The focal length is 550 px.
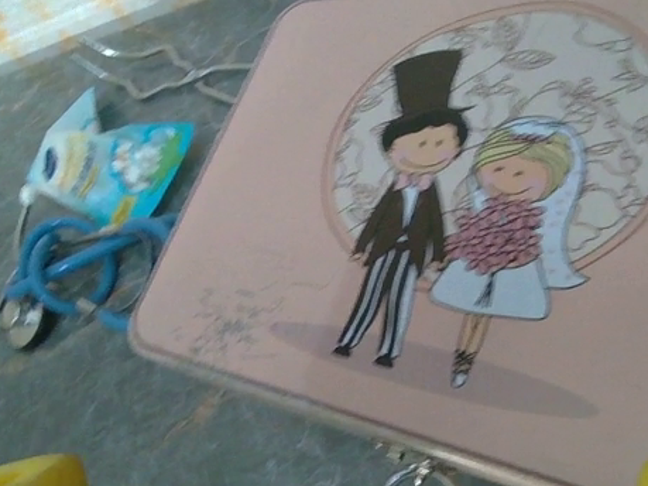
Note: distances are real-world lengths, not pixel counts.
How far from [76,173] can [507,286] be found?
35.4 cm

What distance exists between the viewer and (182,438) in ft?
0.94

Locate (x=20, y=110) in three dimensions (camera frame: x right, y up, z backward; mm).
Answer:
(-280, 121, -533)

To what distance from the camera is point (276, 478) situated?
0.25 metres

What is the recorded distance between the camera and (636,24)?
180 mm

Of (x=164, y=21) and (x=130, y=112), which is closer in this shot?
(x=130, y=112)

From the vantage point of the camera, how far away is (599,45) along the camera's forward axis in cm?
18.2

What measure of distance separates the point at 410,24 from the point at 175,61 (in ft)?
0.89

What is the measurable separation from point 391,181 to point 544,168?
51 mm

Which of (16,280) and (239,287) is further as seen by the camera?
(16,280)

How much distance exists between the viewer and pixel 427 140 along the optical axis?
19.6 cm

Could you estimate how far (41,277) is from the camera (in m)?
0.35

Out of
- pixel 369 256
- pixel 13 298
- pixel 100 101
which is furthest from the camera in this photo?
pixel 100 101

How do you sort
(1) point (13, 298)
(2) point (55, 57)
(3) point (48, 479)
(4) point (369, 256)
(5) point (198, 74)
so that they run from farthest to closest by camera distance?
(2) point (55, 57) → (5) point (198, 74) → (1) point (13, 298) → (4) point (369, 256) → (3) point (48, 479)

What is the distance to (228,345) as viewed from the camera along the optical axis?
19.4 cm

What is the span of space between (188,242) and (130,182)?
176 mm

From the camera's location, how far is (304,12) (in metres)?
0.26

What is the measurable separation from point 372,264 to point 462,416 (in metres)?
0.06

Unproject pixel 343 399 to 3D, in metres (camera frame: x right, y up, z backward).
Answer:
(0.006, -0.047, -0.165)

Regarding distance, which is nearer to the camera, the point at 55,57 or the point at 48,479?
the point at 48,479

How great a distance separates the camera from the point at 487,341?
0.15 m

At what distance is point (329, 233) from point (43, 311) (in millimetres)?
255

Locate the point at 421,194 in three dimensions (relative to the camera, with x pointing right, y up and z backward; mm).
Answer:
(33, 16, -186)
